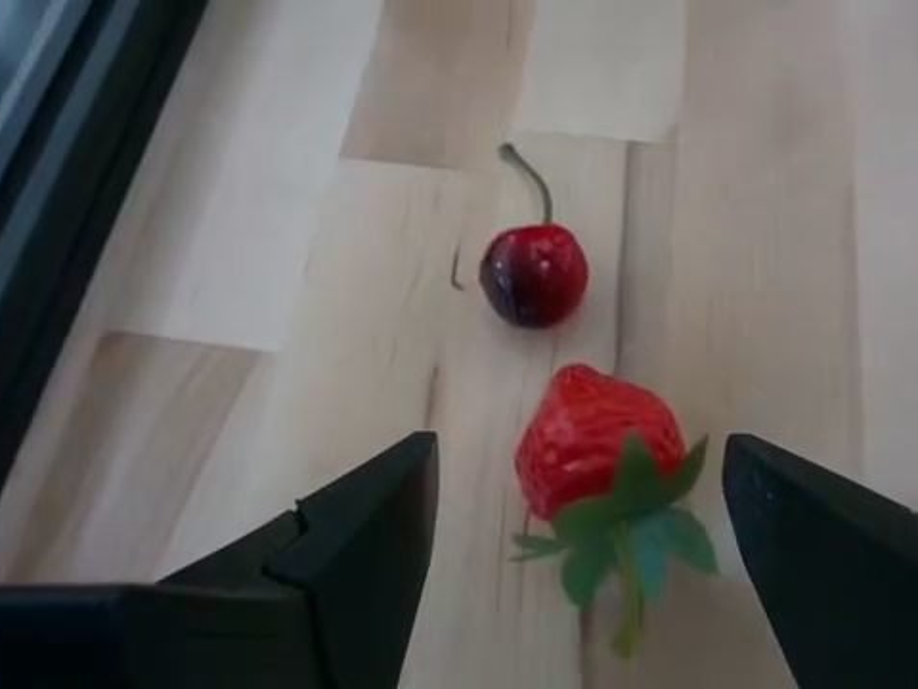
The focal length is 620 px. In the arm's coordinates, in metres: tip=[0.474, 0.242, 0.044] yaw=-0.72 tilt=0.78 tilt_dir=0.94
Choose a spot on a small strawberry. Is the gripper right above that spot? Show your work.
Small strawberry: at (605, 467)
Where the gripper would land: (584, 459)
Error right in the picture ~ 0.003 m
Error up in the picture ~ -0.003 m
Picture right, in the arm's axes = (cos(yaw), sin(yaw)) = (cos(-0.72), sin(-0.72)) = (0.752, -0.659)
Picture up, in the arm's axes = (-sin(yaw), cos(yaw)) = (0.659, 0.752)
Move = error right * picture right + error up * picture up = 0.003 * (0.752, -0.659) + (-0.003) * (0.659, 0.752) = (0.000, -0.004) m
Goal = tip + move = (0.474, 0.242) + (0.000, -0.004) = (0.474, 0.238) m
Length of the move = sqrt(0.000**2 + (-0.004)**2) = 0.004 m
Lined up (within 0.02 m)? 0.004 < 0.02, so yes
